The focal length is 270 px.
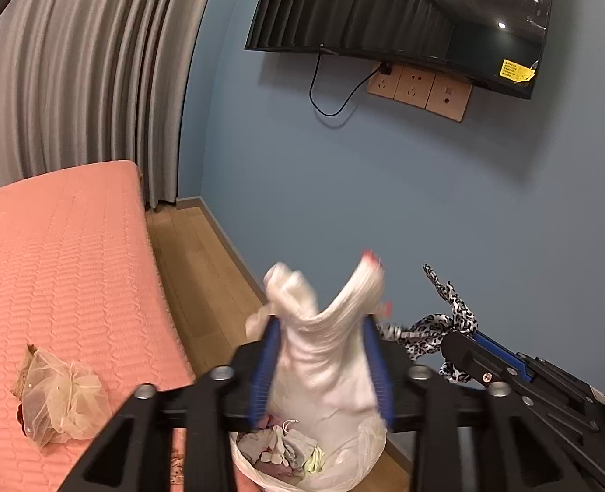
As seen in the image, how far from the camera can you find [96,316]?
36.9 cm

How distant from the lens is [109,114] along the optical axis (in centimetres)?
103.9

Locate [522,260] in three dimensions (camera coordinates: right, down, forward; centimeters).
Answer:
(38.7, 2.3, 35.9)

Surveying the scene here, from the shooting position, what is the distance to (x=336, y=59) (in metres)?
0.600

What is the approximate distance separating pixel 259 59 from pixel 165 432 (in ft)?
3.845

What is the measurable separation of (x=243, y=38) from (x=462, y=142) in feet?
3.701

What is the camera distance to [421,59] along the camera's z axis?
1.123ft

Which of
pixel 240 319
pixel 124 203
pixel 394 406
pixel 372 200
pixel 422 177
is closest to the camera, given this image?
pixel 394 406

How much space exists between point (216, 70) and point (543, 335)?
1.776 m

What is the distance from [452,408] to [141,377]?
0.415 metres

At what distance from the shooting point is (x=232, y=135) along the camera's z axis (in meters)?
1.171

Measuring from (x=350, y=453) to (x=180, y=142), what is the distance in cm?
167.1

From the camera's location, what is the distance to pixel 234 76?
3.575 feet

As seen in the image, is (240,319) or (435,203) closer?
(435,203)

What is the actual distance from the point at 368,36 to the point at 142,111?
4.265 ft

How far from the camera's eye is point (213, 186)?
1464 mm

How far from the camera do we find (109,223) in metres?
0.589

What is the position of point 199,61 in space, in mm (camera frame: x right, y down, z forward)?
(-604, -1041, 1181)

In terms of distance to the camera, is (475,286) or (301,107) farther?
(301,107)

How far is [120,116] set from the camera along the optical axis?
42.77 inches

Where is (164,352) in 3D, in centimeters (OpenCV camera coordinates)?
(-22.6, 16.9, 36.9)

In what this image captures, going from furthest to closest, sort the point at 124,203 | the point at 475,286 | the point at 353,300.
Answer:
the point at 124,203 → the point at 475,286 → the point at 353,300

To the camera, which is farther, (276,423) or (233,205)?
(233,205)
